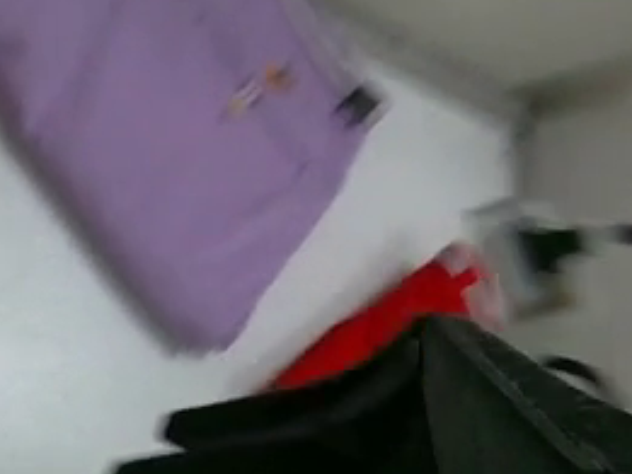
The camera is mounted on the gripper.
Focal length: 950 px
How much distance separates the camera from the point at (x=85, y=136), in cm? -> 58 centimeters, roughly.
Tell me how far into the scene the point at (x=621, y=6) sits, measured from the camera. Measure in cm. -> The camera is 89 centimeters from the point at (x=621, y=6).
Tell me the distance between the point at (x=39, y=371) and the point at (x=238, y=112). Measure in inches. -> About 10 inches apart.
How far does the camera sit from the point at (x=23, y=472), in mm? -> Approximately 528 millimeters.
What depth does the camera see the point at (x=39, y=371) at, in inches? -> About 22 inches.
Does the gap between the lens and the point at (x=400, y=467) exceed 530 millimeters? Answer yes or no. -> No.
